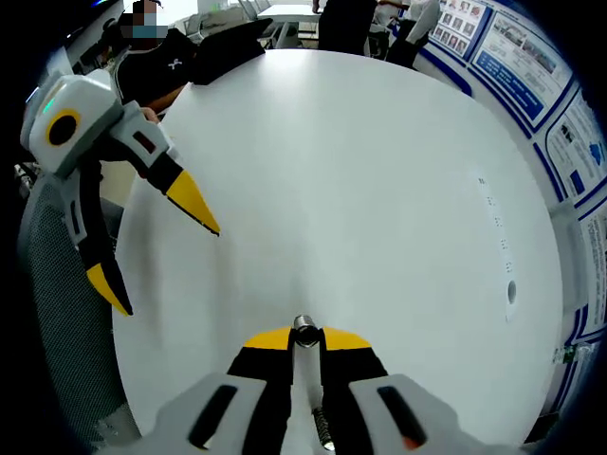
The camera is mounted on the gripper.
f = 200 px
> Tell me if the point at (363, 292) is farther away than the point at (413, 228). Return a boolean.
False
> Of the point at (471, 203) and the point at (390, 92), which is a longer way from the camera?
The point at (390, 92) is farther.
> In terms of depth, which comes first from the camera: the point at (410, 212) or the point at (254, 263)?
The point at (254, 263), by the look of it.
> What's the camera's distance to the point at (260, 204)?
Maybe 20.5 cm.
> So how far is the point at (363, 292) from the point at (260, 204)?
I'd say 13.7 cm.
> What is the distance between the point at (254, 263) and the point at (471, 203), measured point to point?
Estimated: 32.7 cm.
